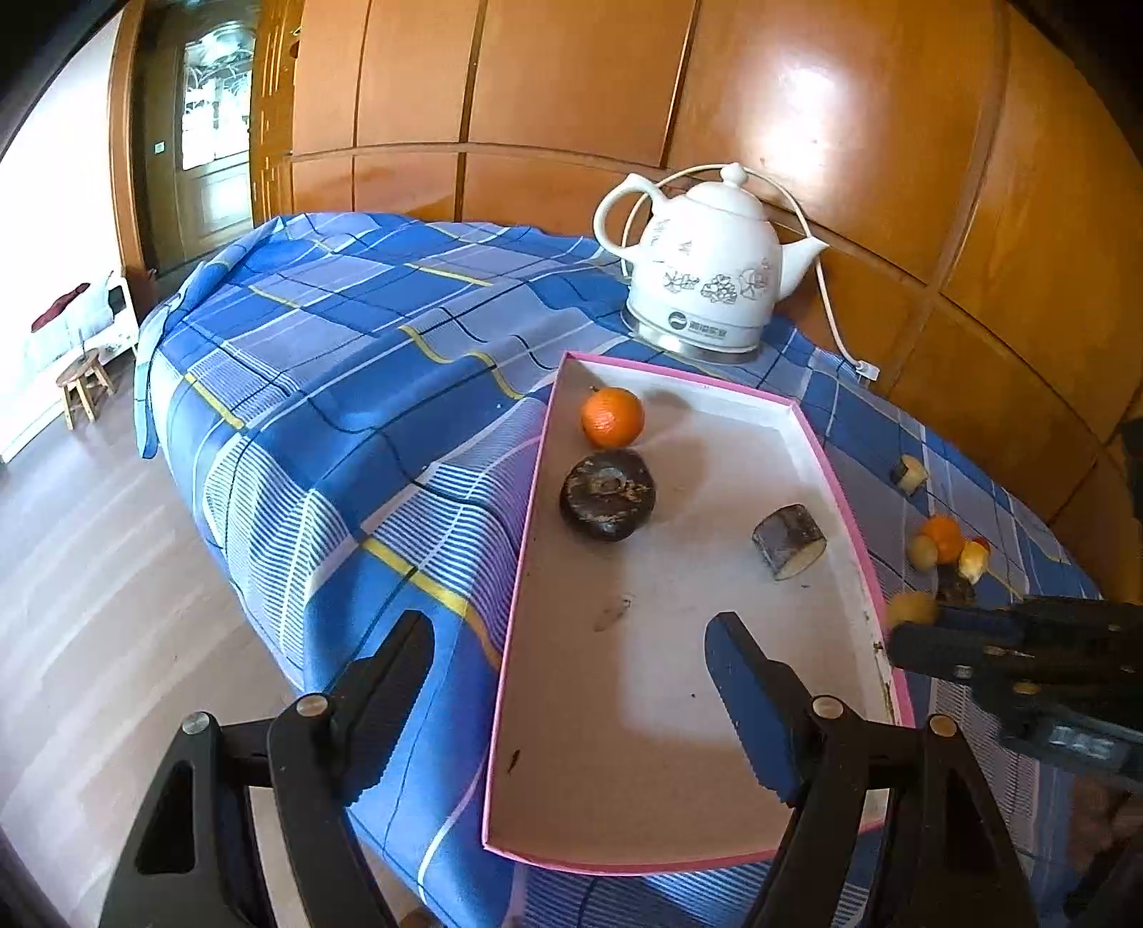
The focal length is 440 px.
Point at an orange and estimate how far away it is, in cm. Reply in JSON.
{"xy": [609, 417], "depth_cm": 25.3}
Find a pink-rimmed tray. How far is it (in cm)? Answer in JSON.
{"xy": [616, 768], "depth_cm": 14.7}
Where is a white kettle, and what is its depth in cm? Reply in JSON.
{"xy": [712, 272], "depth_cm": 33.5}
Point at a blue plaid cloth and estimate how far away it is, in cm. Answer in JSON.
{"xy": [343, 387], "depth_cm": 27.8}
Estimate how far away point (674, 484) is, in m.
0.26
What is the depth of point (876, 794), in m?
0.13
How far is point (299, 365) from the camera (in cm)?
30.8
